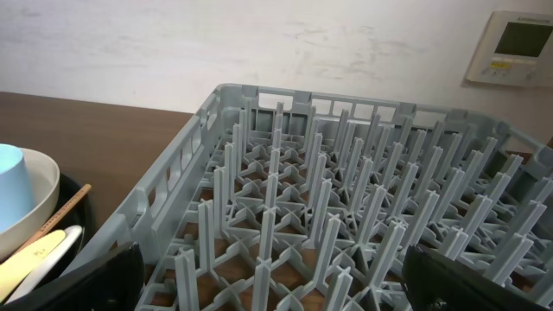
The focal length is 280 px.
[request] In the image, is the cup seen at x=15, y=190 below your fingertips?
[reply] No.
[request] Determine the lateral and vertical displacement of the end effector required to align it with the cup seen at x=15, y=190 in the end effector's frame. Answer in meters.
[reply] Left 0.245 meters / down 0.069 meters.
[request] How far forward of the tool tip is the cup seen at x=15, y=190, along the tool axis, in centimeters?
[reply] Approximately 15.2 centimeters.
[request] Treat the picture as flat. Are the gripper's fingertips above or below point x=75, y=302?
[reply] Above.
